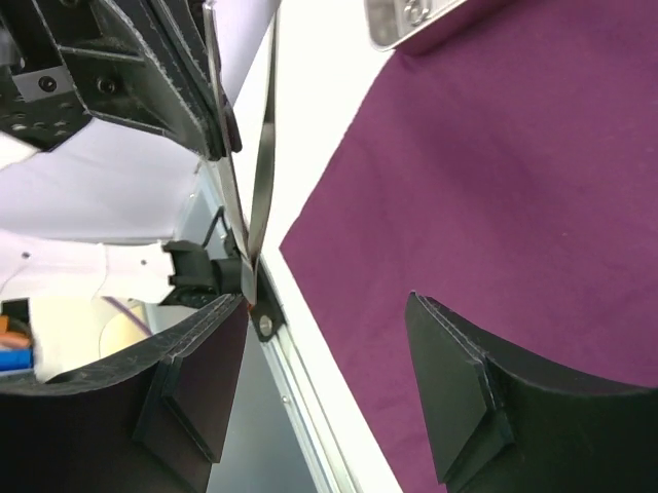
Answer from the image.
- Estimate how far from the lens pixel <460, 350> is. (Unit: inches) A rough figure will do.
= 4
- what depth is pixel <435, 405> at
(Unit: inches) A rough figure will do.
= 4
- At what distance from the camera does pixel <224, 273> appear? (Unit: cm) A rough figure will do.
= 58
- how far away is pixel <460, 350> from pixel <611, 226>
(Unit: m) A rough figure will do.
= 0.24
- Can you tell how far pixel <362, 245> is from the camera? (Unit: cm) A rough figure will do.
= 44
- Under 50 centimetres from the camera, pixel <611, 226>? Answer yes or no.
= yes
